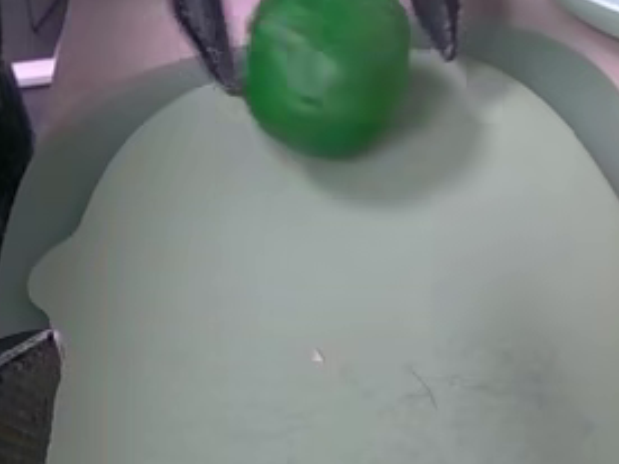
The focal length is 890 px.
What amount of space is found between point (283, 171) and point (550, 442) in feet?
0.43

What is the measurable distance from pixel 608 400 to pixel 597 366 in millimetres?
10

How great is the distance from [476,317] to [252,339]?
65mm

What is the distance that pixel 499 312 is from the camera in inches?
9.91

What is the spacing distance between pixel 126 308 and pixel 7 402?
0.19m

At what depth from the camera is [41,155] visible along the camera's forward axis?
331 millimetres

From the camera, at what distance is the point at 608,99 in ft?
1.01

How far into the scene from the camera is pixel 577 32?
0.34 meters

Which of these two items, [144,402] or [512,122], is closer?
[144,402]

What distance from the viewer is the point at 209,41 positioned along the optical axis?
0.29 m

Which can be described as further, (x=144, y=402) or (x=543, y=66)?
(x=543, y=66)

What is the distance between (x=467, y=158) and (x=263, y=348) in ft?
0.32

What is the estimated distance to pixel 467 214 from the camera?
28.0 cm

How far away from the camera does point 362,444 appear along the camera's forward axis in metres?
0.23

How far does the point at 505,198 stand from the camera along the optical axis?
11.10 inches

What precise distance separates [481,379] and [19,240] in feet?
0.54

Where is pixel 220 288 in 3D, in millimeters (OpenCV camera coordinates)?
(-27, 18, 273)

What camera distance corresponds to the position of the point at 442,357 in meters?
0.24

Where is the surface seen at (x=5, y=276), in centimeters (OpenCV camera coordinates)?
(-10.2, 1.5, 29.2)

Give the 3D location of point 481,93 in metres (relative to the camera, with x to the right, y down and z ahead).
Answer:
(0.060, -0.048, 0.318)
